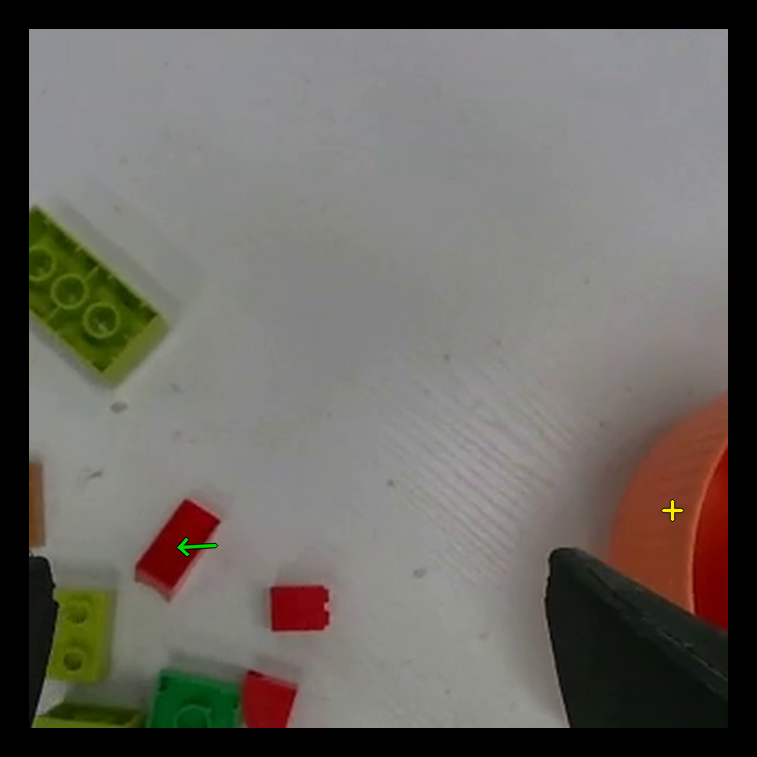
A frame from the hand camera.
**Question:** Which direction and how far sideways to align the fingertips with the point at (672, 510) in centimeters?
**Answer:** 10.4 right

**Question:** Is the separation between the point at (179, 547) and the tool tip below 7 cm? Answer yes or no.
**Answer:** no

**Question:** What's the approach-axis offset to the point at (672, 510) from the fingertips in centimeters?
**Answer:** 6.6

